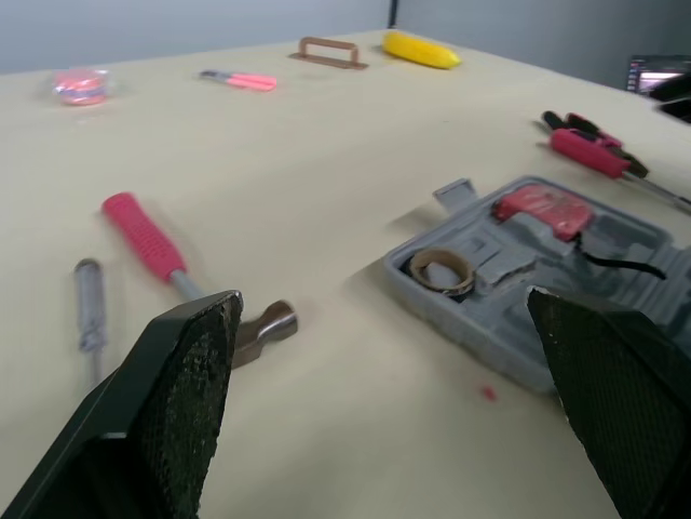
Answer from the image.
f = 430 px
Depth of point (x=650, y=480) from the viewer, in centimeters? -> I'd estimate 6.4 cm.
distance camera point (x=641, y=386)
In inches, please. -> Around 2.5 in.
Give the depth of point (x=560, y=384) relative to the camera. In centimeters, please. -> About 9.0 cm from the camera.
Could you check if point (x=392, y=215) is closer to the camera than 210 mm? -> no
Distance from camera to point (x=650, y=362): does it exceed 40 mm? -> yes
